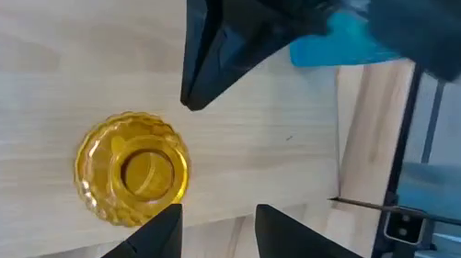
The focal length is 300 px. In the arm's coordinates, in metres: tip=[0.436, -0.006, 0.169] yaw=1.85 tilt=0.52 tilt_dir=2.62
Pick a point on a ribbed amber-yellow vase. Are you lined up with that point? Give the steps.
Ribbed amber-yellow vase: pixel (132, 179)
Where the gripper would land: (146, 190)
Error right in the picture ≈ -0.026 m
Error up in the picture ≈ 0.013 m
Picture right, in the arm's axes = (cos(yaw), sin(yaw)) = (cos(1.85), sin(1.85)) = (-0.276, 0.961)
Picture up, in the arm's axes = (-sin(yaw), cos(yaw)) = (-0.961, -0.276)
Move = error right · picture right + error up · picture up = -0.026 · (-0.276, 0.961) + 0.013 · (-0.961, -0.276) = (-0.005, -0.029) m
New position = tip + move = (0.436, -0.006) + (-0.005, -0.029) = (0.431, -0.035) m
Length of the move = √((-0.005)² + (-0.029)²) = 0.029 m
Lined up (within 0.02 m)? 0.029 ≥ 0.02, so no
